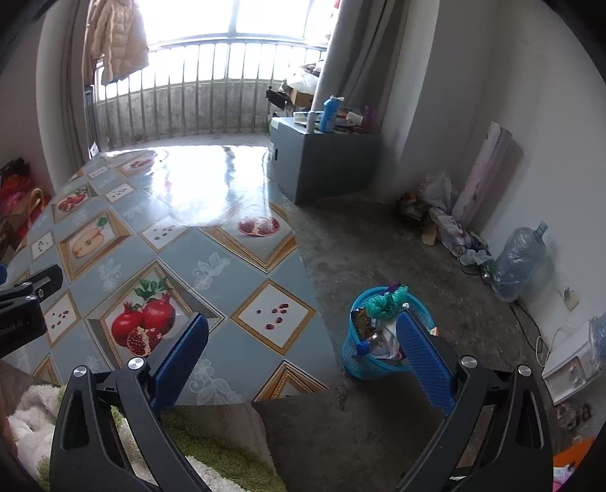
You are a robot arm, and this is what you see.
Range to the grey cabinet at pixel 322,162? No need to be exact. 1.16 m.
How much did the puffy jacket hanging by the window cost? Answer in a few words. Can't tell from the photo.
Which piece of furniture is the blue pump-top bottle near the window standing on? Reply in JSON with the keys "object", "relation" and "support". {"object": "blue pump-top bottle", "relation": "on", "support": "grey cabinet"}
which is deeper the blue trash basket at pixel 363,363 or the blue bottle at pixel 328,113 The blue bottle.
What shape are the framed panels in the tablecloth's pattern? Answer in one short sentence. The framed panels are diamond-shaped.
